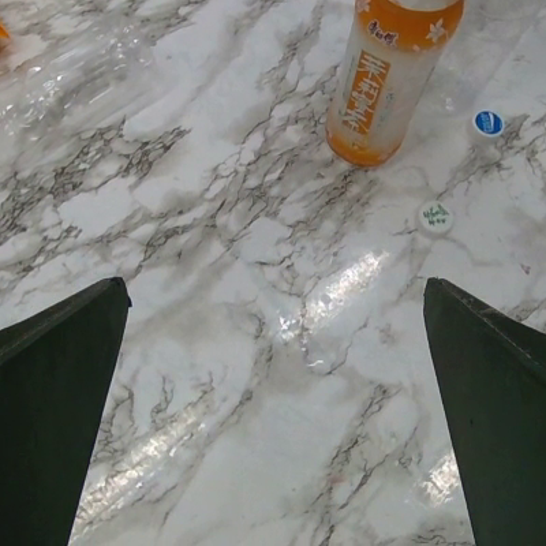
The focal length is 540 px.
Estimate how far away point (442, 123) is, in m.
0.480
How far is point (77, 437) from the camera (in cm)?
11.8
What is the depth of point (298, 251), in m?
0.420
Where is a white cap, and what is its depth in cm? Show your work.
Position in the image: (433, 214)
Edges: (418, 218), (453, 218)
Apparent size = 453 - 418 = 35 px
Actual size ~ 2.9 cm
Depth = focal length * actual size / apparent size = 540 * 2.9 / 35 = 44.7 cm
